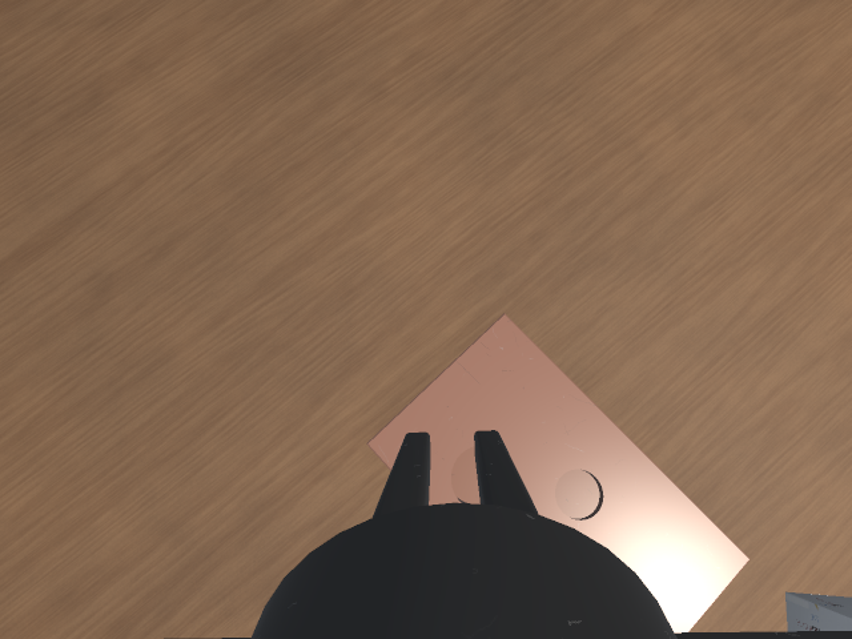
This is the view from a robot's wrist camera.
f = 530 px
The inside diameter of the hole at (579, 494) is 0.016 m.
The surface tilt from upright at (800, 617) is 0 degrees.
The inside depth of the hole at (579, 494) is 0.004 m.
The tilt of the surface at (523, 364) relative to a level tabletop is 0 degrees.
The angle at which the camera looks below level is 77 degrees.
